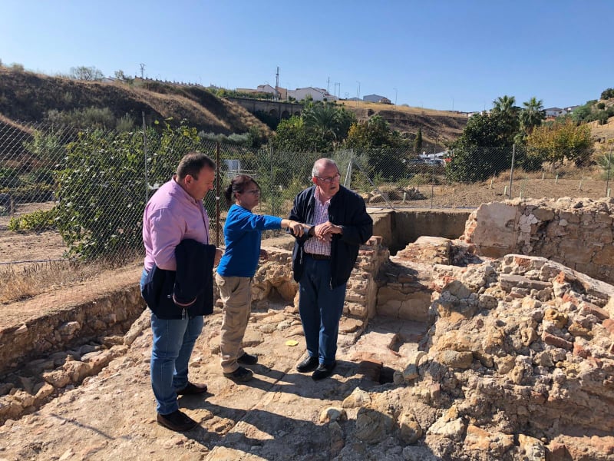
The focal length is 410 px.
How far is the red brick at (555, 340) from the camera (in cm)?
254.5
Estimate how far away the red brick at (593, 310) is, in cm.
262.3
